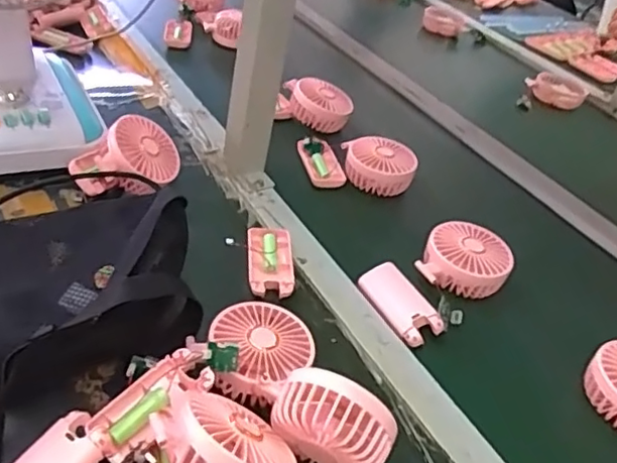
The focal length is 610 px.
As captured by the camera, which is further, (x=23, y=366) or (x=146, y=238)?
(x=146, y=238)

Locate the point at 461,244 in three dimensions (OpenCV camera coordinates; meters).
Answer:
(0.159, 0.013, 0.666)

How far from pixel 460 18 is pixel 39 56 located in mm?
803

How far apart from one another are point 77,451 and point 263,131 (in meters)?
0.411

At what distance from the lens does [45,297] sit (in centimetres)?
48.4

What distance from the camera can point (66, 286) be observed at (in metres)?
0.491

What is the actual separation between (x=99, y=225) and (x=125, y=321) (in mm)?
101

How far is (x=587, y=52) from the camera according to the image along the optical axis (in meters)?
1.223

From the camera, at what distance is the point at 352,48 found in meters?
1.120

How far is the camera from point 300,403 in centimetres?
43.6

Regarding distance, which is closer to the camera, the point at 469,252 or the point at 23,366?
the point at 23,366

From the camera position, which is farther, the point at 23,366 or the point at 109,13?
the point at 109,13

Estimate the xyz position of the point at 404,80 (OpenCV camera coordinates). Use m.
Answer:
(0.164, -0.263, 1.079)

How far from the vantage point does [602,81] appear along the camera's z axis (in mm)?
1177

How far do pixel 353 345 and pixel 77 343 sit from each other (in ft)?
0.829

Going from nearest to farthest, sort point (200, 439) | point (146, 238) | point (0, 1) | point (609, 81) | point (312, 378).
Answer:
point (200, 439) < point (312, 378) < point (146, 238) < point (0, 1) < point (609, 81)

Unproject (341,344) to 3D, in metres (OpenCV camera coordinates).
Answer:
(0.029, 0.105, 0.580)

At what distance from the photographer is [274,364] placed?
502 mm

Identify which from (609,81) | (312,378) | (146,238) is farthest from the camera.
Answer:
(609,81)

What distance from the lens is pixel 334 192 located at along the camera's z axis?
767 mm

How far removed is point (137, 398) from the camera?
0.454 metres

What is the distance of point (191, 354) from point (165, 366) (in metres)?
0.021

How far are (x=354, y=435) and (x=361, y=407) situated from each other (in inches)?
0.76
